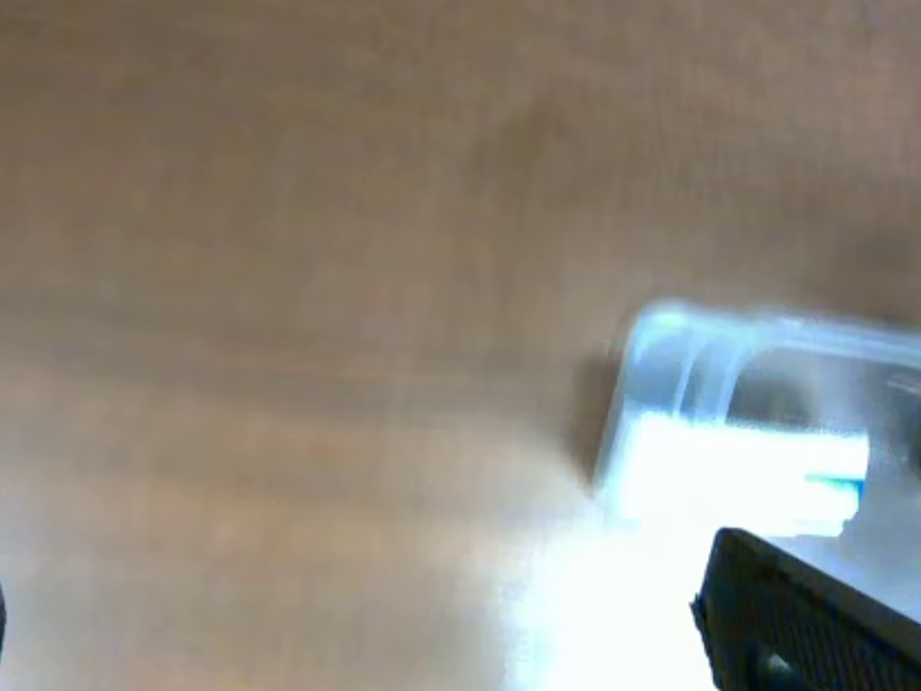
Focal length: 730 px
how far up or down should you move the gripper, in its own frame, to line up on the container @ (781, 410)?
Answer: 5.8 inches down
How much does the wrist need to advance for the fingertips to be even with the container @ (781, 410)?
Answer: 10.2 inches
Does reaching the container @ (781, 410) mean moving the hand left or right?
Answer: right
